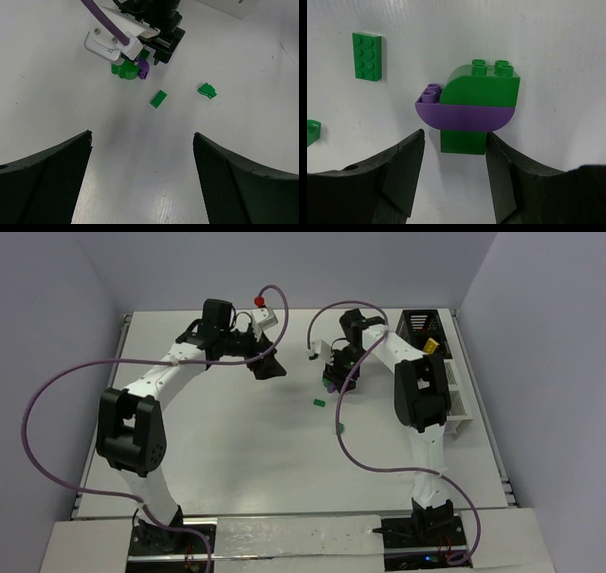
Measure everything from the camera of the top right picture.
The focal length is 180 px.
Question: Is the tool tip left of the flat green lego at pixel (366,56)?
Answer: no

Question: How far must I push the gripper forward so the fingertips line up with the flat green lego at pixel (366,56)? Give it in cm.
Answer: 2.7

